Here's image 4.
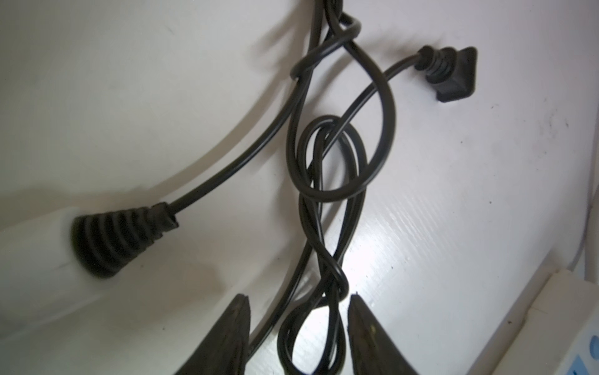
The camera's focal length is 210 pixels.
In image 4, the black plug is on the right.
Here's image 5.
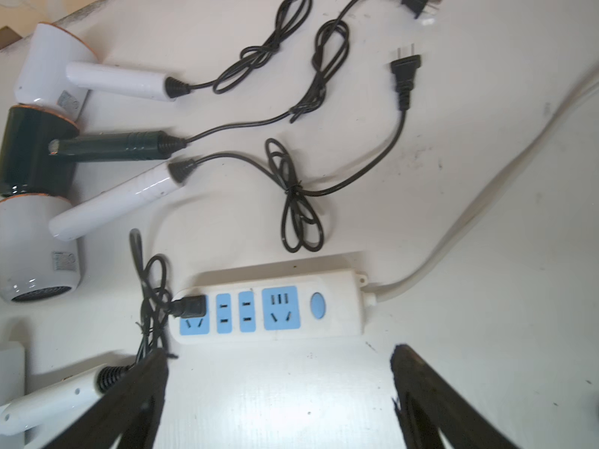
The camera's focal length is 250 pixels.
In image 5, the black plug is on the left.
